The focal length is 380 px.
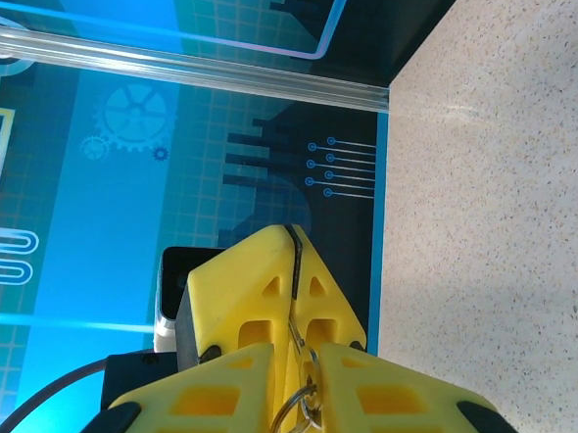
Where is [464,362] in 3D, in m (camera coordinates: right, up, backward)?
(0.191, -0.159, -0.411)

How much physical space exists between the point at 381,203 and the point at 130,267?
1.587ft

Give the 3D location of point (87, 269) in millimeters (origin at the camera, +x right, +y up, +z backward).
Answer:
(-364, -96, -689)

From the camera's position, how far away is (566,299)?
0.295 m

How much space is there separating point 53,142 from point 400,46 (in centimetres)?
66.1

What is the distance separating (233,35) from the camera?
68.1 centimetres

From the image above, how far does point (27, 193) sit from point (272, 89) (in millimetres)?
503

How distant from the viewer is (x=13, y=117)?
0.723 m

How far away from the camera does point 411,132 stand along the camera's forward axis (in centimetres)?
61.7

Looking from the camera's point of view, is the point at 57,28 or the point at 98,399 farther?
the point at 57,28

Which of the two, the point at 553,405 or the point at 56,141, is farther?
the point at 56,141

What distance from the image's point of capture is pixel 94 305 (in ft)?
2.230

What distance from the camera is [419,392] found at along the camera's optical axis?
0.067m

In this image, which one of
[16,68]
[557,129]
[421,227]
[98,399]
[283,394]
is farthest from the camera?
[16,68]

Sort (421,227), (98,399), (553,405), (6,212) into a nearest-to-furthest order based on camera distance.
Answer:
(553,405) → (421,227) → (98,399) → (6,212)

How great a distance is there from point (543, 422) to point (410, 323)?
244 millimetres

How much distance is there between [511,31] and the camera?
1.302ft

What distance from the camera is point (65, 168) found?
717mm

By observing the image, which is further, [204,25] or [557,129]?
[204,25]

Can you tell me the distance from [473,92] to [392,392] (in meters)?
0.470

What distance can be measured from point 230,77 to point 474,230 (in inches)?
21.86

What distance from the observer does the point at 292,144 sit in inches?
30.76

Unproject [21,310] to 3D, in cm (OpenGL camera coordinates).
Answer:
(-46.9, -16.4, -66.4)
